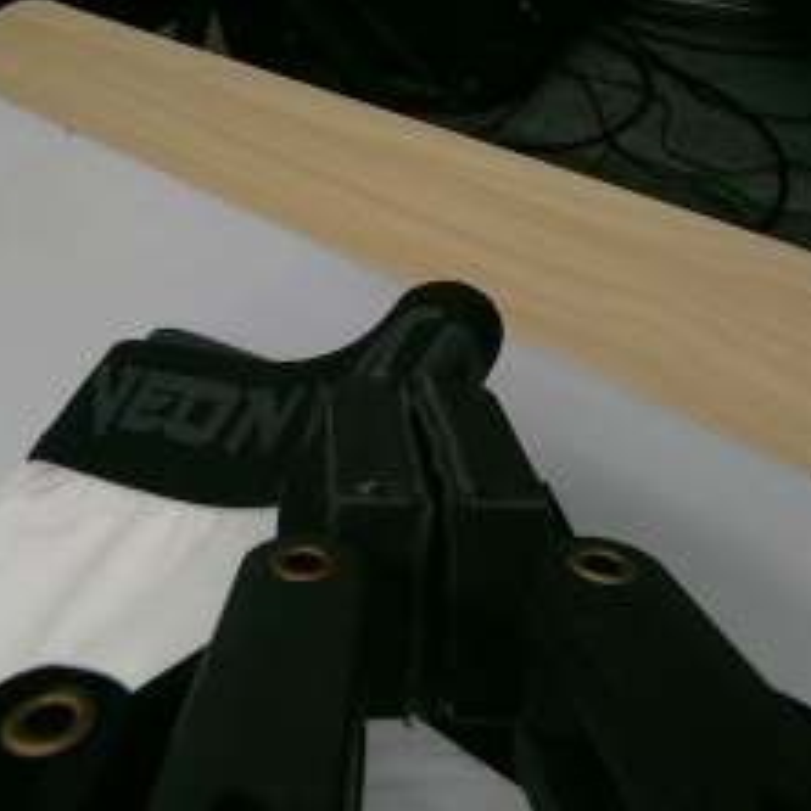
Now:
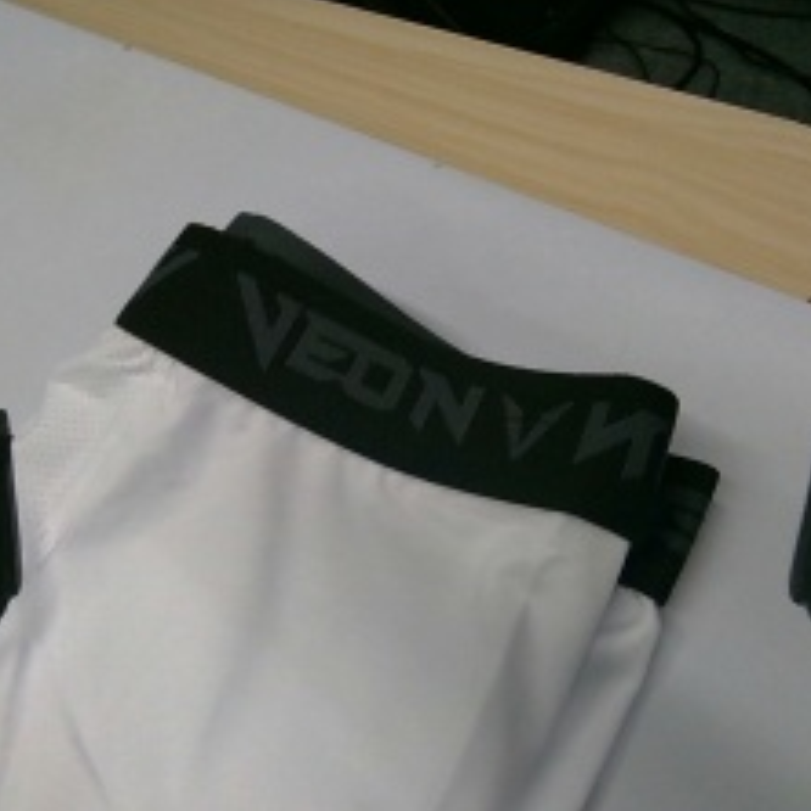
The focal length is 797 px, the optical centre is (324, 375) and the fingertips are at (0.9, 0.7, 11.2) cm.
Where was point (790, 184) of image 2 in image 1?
[795, 321]
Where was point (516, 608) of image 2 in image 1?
out of view
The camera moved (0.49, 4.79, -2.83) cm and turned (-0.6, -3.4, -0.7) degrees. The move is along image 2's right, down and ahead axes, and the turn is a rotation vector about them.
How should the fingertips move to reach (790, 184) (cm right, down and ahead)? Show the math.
Match in image 1: (795, 321)
Lens distortion: small
Corrected for the turn = (795, 321) rotated by (0.6, 3.4, 0.7) degrees = (862, 317)
Parallax in y = 317 - 184 = 133 px
Pixels from centre = 317 - 375 = -58 px
Depth = (focal length × move down - pixels from centre × move ahead) / parallax = (797 × 4.79 - (-58) × (-2.83)) / 133 = (3817.63 - 164.14) / 133 = 3653.49 / 133 = 27.5 cm
Right of the camera ≈ 16.3 cm
Down from the camera ≈ -6.7 cm
From the fingertips = (right, down, depth) - fingertips = (16.3, -6.7, 27.5) - (0.9, 0.7, 11.2) = (15.4, -7.4, 16.3) cm
Would closing now pinch that exact spot? no
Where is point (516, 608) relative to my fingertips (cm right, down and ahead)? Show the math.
Match in image 1: out of view, so can't triangulate
Depth ≈ 17.7 cm
Right of the camera = (x - centre x) × depth / focal length = (516 - 324) × 17.7 / 797 = 4.3 cm
Down from the camera = (y - centre y) × depth / focal length = (608 - 375) × 17.7 / 797 = 5.2 cm
From the fingertips = (right, down, depth) - fingertips = (4.3, 5.2, 17.7) - (0.9, 0.7, 11.2) = (3.4, 4.5, 6.5) cm
Would closing now pinch that exact spot? no
